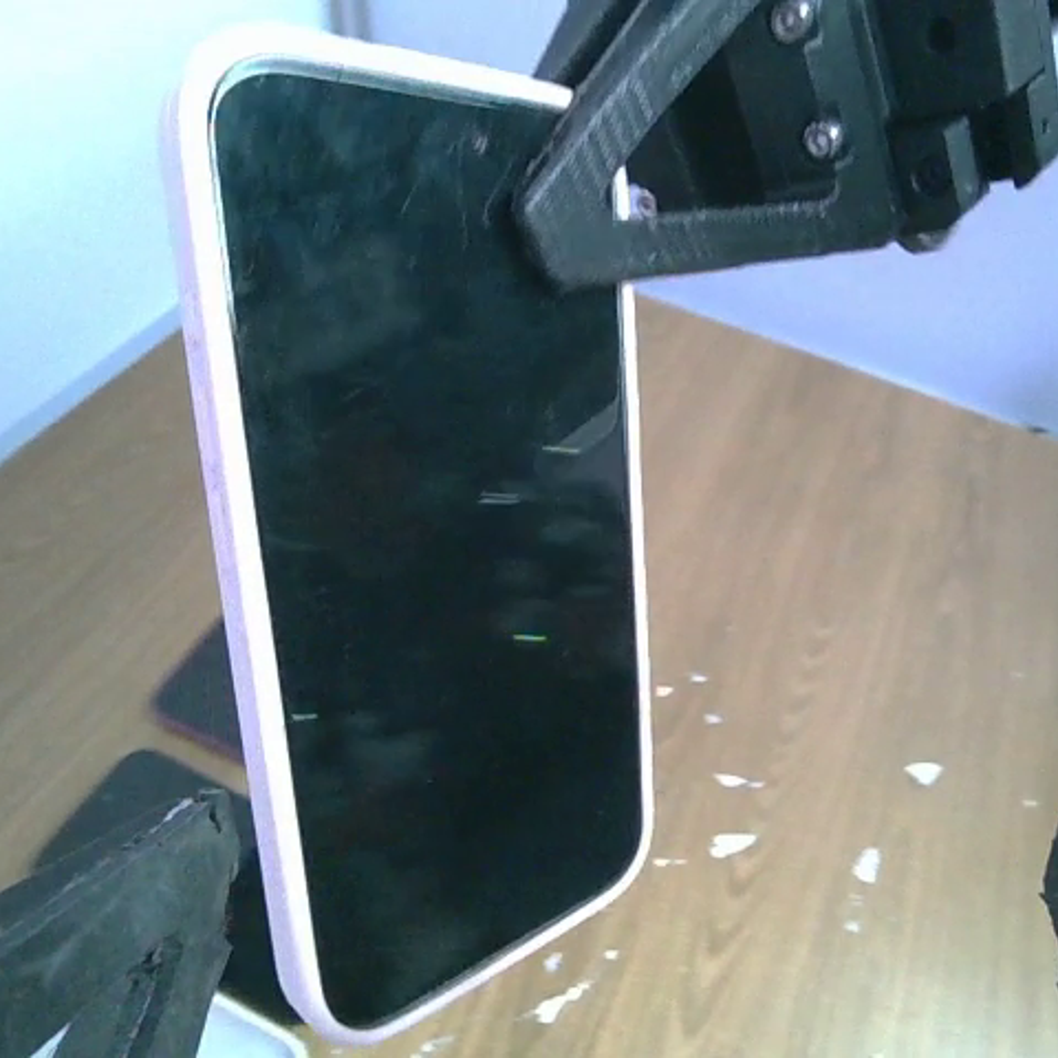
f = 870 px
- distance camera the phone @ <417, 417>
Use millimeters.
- Somewhere near 131 millimeters.
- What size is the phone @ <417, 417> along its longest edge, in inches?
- It's 5.9 inches long.
